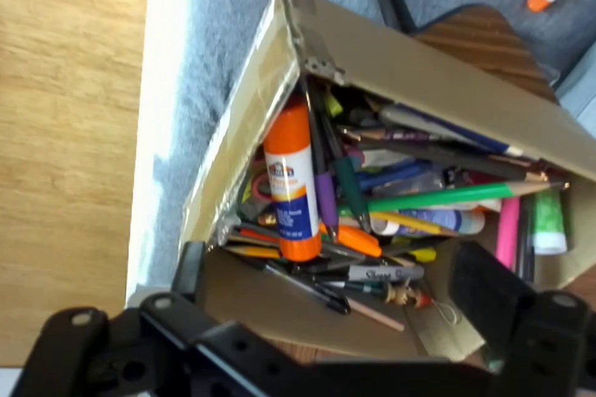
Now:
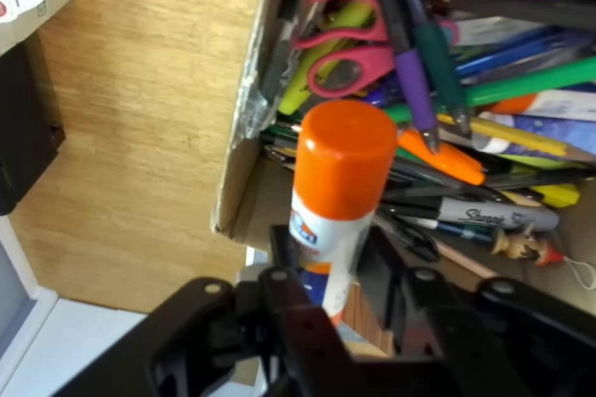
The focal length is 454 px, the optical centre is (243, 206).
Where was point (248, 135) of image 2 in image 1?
[220, 242]
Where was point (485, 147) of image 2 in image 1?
[383, 230]
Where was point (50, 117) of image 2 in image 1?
out of view
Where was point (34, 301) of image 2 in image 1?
out of view
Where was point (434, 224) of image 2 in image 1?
[343, 284]
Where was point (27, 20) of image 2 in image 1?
out of view
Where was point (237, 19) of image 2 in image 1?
[104, 65]
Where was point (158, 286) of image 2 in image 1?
[18, 337]
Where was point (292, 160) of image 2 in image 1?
[232, 243]
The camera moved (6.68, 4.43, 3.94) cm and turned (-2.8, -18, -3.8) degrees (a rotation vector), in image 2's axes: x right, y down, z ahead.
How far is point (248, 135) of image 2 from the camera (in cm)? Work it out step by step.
Match in image 1: (220, 242)
Lens distortion: small
With the camera's turn undone = (220, 242) rotated by (2.8, 18, 3.8) degrees = (364, 224)
Parallax in x = 364 - 248 = 116 px
Pixels from centre = 364 - 243 = 121 px
Depth = (focal length × move right - pixels from centre × move ahead) / parallax = (454 × 6.68 - 121 × 3.94) / 116 = (3032.72 - 476.74) / 116 = 2555.98 / 116 = 22.0 cm
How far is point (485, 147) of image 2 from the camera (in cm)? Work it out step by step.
Match in image 1: (383, 230)
Lens distortion: small
With the camera's turn undone = (383, 230) rotated by (2.8, 18, 3.8) degrees = (560, 226)
Parallax in y = 226 - 147 = 79 px
Pixels from centre = 226 - 206 = 20 px
Depth = (focal length × move down - pixels from centre × move ahead) / parallax = (454 × 4.43 - 20 × 3.94) / 79 = (2011.22 - 78.8) / 79 = 1932.42 / 79 = 24.5 cm
